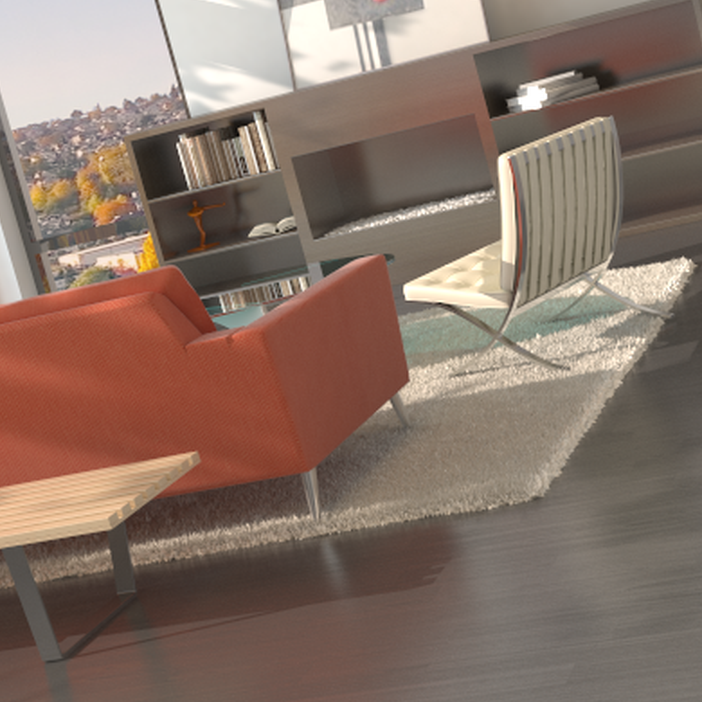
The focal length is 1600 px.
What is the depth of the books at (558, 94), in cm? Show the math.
Opposite edges: (507, 104), (597, 79)
Physical span ≈ 50.3 cm
Apparent span = √((597 - 507)² + (104 - 79)²) = 93 px
Depth = focal length × physical span / apparent span = 1600 × 50.3 / 93 = 865.4 cm
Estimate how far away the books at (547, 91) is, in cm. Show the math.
Opposite edges: (507, 102), (596, 78)
Physical span ≈ 49.9 cm
Apparent span = √((596 - 507)² + (102 - 78)²) = 92 px
Depth = focal length × physical span / apparent span = 1600 × 49.9 / 92 = 867.8 cm
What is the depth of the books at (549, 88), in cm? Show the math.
Opposite edges: (517, 98), (591, 79)
Physical span ≈ 41.3 cm
Apparent span = √((591 - 517)² + (98 - 79)²) = 76 px
Depth = focal length × physical span / apparent span = 1600 × 41.3 / 76 = 869.5 cm
